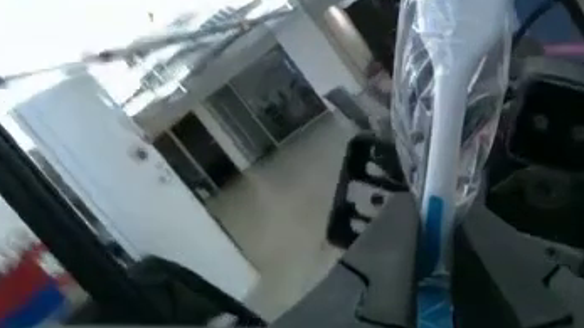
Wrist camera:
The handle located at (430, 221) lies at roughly 9.5 cm from the camera.
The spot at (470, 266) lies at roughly 8.1 cm from the camera.
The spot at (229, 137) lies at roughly 524.6 cm from the camera.
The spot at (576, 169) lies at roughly 23.8 cm from the camera.
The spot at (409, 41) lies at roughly 10.0 cm from the camera.
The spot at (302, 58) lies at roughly 505.3 cm from the camera.
